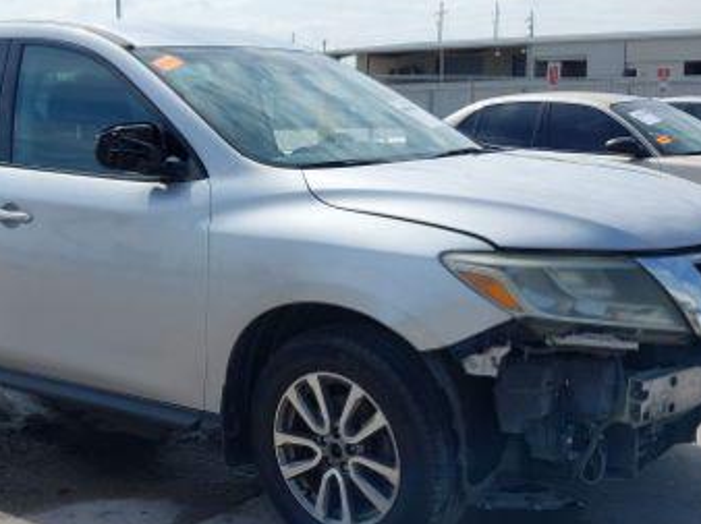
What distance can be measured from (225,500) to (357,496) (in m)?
0.91

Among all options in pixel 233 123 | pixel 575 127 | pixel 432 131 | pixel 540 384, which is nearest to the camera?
pixel 540 384

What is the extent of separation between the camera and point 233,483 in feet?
16.2

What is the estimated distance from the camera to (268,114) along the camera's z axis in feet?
15.1

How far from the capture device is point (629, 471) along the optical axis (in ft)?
12.7

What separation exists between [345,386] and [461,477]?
50cm

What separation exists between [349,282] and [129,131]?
3.48 ft

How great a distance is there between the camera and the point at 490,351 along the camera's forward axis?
12.1 feet

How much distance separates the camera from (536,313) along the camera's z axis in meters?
3.61

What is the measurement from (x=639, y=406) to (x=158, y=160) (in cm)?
192

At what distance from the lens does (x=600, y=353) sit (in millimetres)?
3682

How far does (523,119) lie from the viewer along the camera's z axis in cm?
1053

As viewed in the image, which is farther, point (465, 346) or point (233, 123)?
point (233, 123)

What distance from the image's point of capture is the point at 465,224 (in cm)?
380

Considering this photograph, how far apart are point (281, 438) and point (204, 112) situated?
50.7 inches

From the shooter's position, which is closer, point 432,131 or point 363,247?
point 363,247

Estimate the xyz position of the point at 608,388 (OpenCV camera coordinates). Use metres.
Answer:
(0.81, 0.40, 3.69)

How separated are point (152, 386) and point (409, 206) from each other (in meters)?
1.30

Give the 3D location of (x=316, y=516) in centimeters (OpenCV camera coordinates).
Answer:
(-12, 92, 410)

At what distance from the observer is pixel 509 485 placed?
13.0ft

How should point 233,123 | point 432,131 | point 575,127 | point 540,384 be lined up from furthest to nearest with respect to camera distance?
point 575,127 → point 432,131 → point 233,123 → point 540,384

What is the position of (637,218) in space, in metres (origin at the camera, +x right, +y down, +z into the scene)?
(0.96, -0.14, 3.95)
